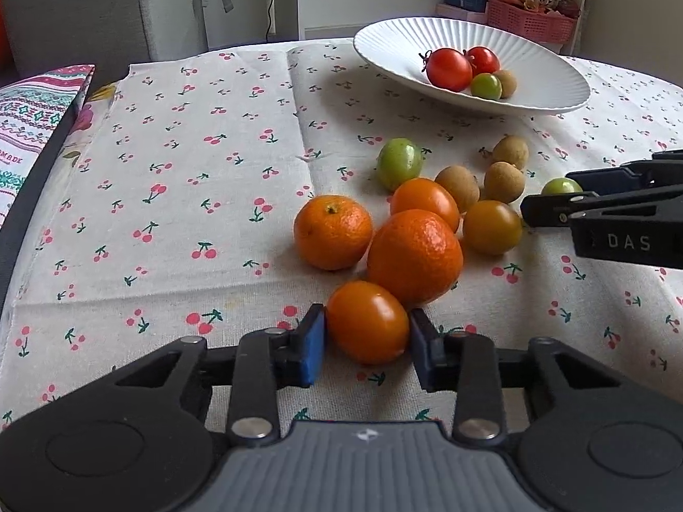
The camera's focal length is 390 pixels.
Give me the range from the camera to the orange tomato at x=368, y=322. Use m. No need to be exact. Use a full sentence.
The orange tomato at x=368, y=322 has a depth from the camera of 0.14 m.

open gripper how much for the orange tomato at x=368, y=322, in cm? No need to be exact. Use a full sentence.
The orange tomato at x=368, y=322 is roughly 4 cm across.

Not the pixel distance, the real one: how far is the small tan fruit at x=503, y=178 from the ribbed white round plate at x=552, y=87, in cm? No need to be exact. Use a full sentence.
The straight-line distance between the small tan fruit at x=503, y=178 and the ribbed white round plate at x=552, y=87 is 16 cm.

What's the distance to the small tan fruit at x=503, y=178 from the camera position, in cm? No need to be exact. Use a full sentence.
The depth of the small tan fruit at x=503, y=178 is 22 cm.

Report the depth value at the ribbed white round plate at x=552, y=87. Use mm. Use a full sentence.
In camera coordinates, the ribbed white round plate at x=552, y=87 has a depth of 306 mm.

